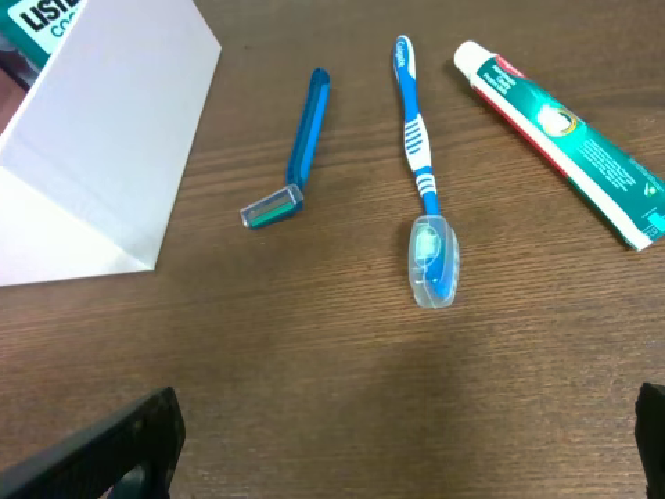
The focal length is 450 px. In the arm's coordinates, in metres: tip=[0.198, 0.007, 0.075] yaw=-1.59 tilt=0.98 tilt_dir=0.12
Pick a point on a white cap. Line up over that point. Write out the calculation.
White cap: at (471, 56)
Where the gripper would land: (445, 457)
Gap right in the image ≈ 0.025 m
Gap up in the image ≈ 0.197 m
Image right, in the arm's axes = (cos(yaw), sin(yaw)) = (cos(-1.59), sin(-1.59)) = (-0.019, -1.000)
Image up, in the arm's axes = (-sin(yaw), cos(yaw)) = (1.000, -0.019)
Move = gap right × image right + gap up × image up = 0.025 × (-0.019, -1.000) + 0.197 × (1.000, -0.019) = (0.197, -0.029) m
Goal = tip + move = (0.198, 0.007) + (0.197, -0.029) = (0.395, -0.022) m
Length of the move = √(0.197² + (-0.029)²) = 0.199 m
Lined up already (within 0.02 m)? 0.199 ≥ 0.02, so no
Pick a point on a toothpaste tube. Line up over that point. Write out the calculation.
Toothpaste tube: at (643, 207)
Where the gripper would land: (445, 457)
Gap right in the image ≈ 0.090 m
Gap up in the image ≈ 0.096 m
Image right, in the arm's axes = (cos(yaw), sin(yaw)) = (cos(-1.59), sin(-1.59)) = (-0.019, -1.000)
Image up, in the arm's axes = (-sin(yaw), cos(yaw)) = (1.000, -0.019)
Move = gap right × image right + gap up × image up = 0.090 × (-0.019, -1.000) + 0.096 × (1.000, -0.019) = (0.094, -0.092) m
Goal = tip + move = (0.198, 0.007) + (0.094, -0.092) = (0.292, -0.085) m
Length of the move = √(0.094² + (-0.092)²) = 0.132 m
Lined up already (within 0.02 m)? 0.132 ≥ 0.02, so no
